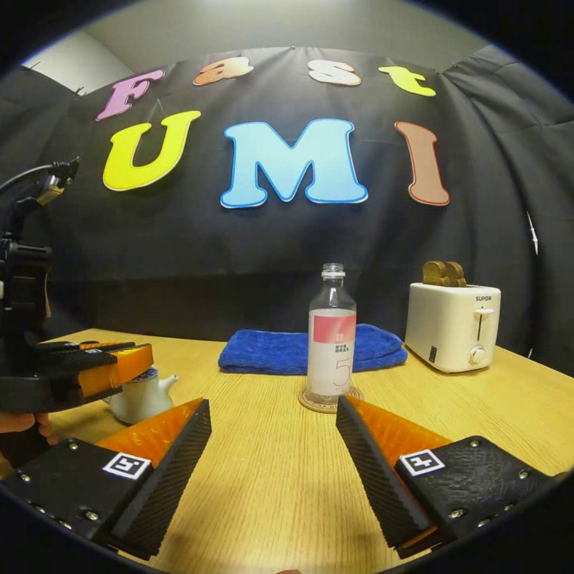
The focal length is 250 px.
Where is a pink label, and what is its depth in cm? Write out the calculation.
Location: (331, 334)
Endpoints: (312, 330), (354, 328)
Size in the image = √((354 − 312)² + (330 − 328)²) = 42 px
Actual size ≈ 4.8 cm
Distance = focal length × actual size ÷ size in the image = 250 × 4.8 ÷ 42 = 28.6 cm
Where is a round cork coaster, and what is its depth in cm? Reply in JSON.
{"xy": [320, 406], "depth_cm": 27.9}
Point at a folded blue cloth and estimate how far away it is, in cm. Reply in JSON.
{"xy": [285, 351], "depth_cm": 43.4}
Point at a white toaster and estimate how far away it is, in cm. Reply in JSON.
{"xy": [454, 327], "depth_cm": 31.4}
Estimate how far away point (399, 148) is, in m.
0.52
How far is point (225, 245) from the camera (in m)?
0.56
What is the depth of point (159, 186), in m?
0.56
